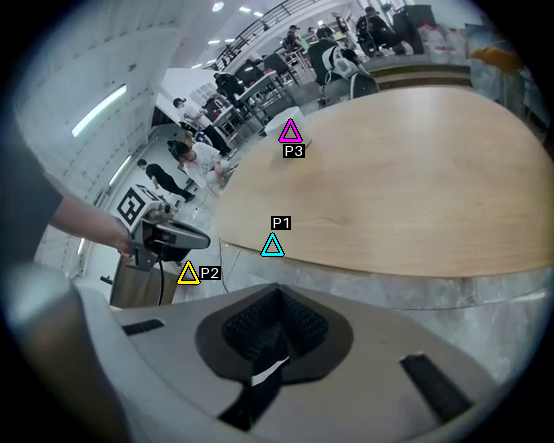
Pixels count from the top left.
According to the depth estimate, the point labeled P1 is 9.9 inches from the camera.
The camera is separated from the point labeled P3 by 11.6 inches.
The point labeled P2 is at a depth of 57.3 inches.
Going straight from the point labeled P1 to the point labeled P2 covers 72.2 inches.
